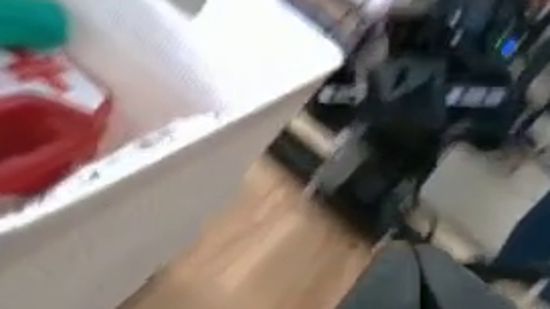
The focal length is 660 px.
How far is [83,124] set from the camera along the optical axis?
479 mm

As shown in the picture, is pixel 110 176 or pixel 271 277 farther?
pixel 271 277

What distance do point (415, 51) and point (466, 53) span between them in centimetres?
4.8

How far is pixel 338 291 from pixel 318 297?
0.04 metres

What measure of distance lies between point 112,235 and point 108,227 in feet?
0.06

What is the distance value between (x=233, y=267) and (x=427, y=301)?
502mm

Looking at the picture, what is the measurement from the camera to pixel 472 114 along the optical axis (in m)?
0.59

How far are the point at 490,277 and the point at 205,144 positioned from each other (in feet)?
1.94

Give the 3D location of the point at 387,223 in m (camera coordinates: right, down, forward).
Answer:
(0.137, 0.084, 0.784)

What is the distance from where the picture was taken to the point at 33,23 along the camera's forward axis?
1.610 ft

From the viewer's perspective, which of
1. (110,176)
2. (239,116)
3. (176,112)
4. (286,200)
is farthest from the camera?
(286,200)

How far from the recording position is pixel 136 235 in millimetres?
302

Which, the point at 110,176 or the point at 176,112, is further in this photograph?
the point at 176,112

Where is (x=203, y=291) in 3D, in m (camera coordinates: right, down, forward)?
(-0.055, 0.109, 0.529)

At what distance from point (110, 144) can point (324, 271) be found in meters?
0.24

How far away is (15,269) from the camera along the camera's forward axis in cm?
19.5

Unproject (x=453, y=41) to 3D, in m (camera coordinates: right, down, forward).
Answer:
(0.170, -0.107, 0.607)

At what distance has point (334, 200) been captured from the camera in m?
0.79

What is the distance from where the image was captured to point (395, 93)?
1.841 feet

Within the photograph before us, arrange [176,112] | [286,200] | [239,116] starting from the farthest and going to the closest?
[286,200]
[176,112]
[239,116]

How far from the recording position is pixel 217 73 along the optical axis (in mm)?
498

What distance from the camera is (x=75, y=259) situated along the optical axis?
24.6 centimetres
